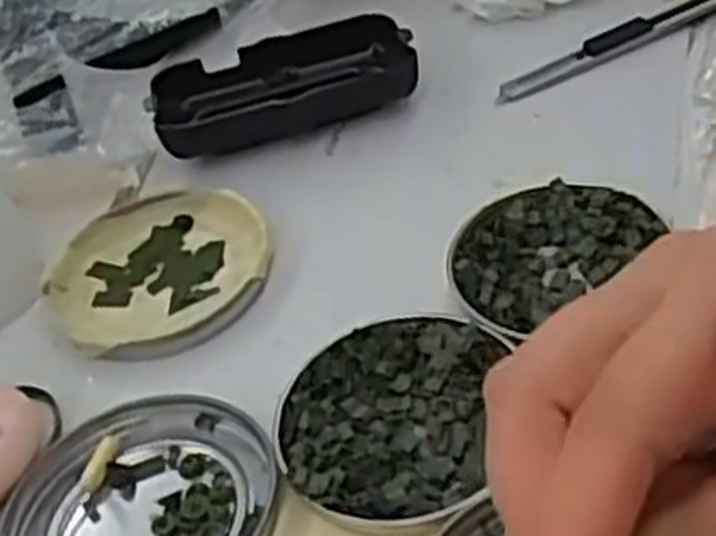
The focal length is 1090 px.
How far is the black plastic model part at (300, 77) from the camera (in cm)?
47.2
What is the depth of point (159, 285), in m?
0.396
